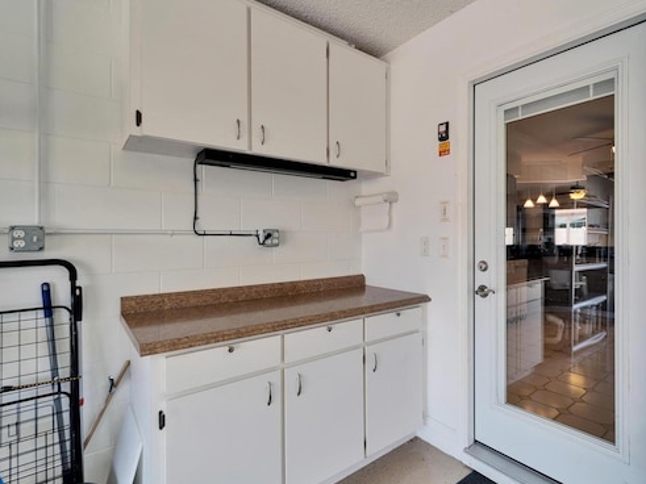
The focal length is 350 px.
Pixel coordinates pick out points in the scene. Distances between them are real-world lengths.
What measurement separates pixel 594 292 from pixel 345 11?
2033 millimetres

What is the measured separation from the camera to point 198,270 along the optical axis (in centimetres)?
208

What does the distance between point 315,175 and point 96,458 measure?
1.88 meters

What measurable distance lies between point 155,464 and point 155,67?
1628 mm

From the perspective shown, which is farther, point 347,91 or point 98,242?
point 347,91

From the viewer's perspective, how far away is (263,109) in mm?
1896

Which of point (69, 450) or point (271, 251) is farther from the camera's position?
point (271, 251)

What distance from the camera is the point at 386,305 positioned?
6.38 ft

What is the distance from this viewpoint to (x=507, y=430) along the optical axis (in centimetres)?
185

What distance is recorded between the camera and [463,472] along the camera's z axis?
1876 mm

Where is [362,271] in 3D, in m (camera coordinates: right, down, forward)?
(0.32, 0.23, 2.71)

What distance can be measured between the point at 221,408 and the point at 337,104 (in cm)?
176

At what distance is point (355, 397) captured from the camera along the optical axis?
1.84 metres

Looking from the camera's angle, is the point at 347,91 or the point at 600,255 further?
the point at 347,91

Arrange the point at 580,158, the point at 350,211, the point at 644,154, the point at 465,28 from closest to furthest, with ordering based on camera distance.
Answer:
the point at 644,154
the point at 580,158
the point at 465,28
the point at 350,211

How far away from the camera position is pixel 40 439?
172 cm

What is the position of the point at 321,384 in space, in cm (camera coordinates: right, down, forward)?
(0, 70, 173)

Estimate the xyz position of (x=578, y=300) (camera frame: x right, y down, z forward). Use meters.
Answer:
(1.27, 0.29, 1.61)

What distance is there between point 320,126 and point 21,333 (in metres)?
1.76

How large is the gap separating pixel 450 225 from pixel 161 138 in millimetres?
1586

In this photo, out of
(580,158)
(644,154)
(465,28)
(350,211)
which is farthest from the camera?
(350,211)

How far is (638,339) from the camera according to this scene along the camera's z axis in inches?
53.1

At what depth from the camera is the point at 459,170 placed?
198 cm
